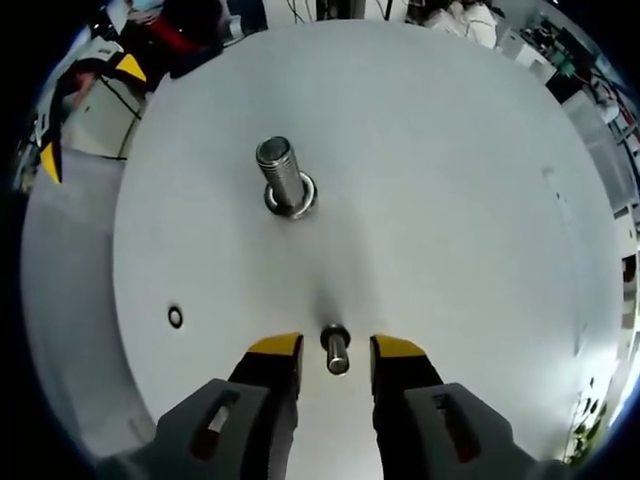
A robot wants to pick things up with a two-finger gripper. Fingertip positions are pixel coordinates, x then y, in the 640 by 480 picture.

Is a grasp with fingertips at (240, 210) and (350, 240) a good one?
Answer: No

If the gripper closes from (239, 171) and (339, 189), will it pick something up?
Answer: Yes

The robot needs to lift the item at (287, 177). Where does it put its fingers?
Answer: [[254, 194], [316, 168]]

